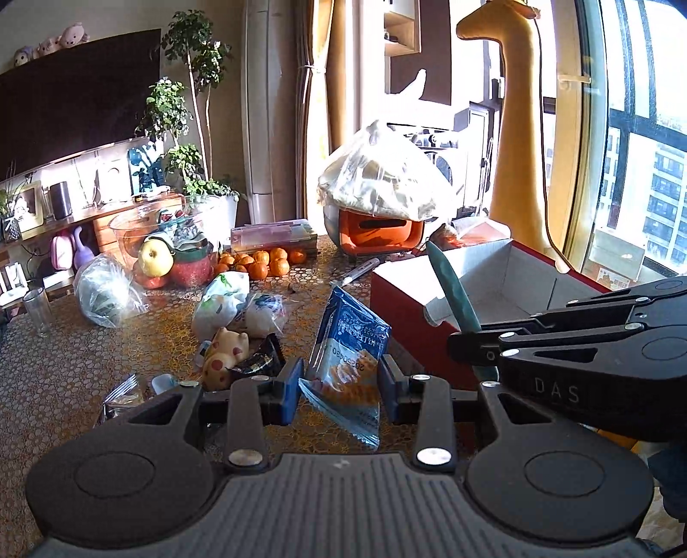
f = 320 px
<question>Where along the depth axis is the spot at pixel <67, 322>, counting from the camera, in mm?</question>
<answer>I'd say 446 mm.</answer>
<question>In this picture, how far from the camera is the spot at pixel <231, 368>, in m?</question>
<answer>Roughly 0.308 m.</answer>
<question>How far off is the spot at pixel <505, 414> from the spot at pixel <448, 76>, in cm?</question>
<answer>242.2 cm or so.</answer>
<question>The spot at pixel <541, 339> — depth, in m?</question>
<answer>Close to 0.100 m.</answer>
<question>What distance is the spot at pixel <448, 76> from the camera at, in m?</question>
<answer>The depth is 1.821 m.</answer>
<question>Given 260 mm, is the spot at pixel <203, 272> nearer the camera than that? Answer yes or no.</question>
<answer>no</answer>
